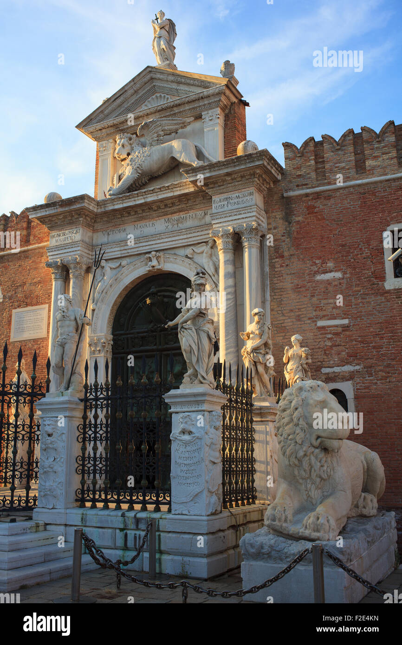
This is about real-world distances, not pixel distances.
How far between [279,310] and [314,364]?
1375 mm

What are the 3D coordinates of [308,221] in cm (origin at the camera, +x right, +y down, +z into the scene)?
(224, -211, 1161)

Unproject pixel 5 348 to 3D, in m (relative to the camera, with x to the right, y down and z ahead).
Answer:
(-2.62, 0.35, 7.47)

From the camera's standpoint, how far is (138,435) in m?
7.54

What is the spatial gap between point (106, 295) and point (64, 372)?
5301 millimetres

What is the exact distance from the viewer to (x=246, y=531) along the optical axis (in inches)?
286

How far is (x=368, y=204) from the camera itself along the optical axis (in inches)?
437

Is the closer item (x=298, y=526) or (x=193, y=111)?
(x=298, y=526)

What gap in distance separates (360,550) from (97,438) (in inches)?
149

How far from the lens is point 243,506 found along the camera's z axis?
771 centimetres

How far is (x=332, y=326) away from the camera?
10.9 meters

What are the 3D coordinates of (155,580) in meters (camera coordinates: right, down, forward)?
(-0.49, 2.79, 6.04)

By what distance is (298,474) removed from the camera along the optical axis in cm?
528

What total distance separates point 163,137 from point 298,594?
36.1 ft

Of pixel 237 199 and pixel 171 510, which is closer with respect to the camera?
pixel 171 510

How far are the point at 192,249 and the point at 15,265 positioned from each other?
19.7ft

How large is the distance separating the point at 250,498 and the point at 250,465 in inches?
18.4

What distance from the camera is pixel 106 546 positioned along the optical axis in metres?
6.91

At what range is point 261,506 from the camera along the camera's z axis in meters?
7.95

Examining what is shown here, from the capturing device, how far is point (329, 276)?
439 inches
